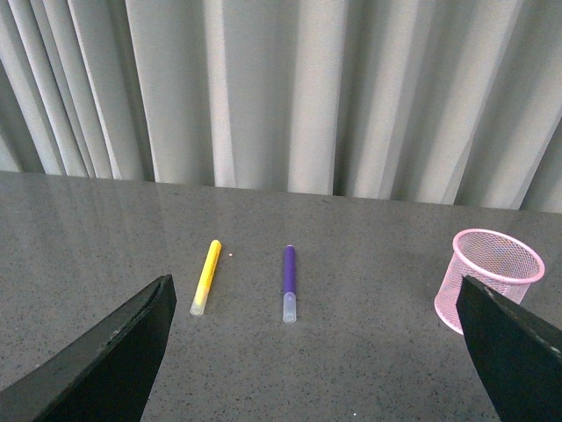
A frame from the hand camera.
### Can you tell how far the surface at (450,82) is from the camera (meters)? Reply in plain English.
Approximately 0.576 meters.

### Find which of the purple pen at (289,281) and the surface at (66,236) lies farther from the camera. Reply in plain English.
The farther one is the surface at (66,236).

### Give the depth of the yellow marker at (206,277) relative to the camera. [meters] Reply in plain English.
Close to 0.452 meters.

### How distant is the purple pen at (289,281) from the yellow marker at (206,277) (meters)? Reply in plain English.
Looks like 0.106 meters.

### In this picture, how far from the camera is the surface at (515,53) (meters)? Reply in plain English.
About 0.556 meters from the camera.

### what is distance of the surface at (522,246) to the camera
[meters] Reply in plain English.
Its depth is about 0.394 meters.

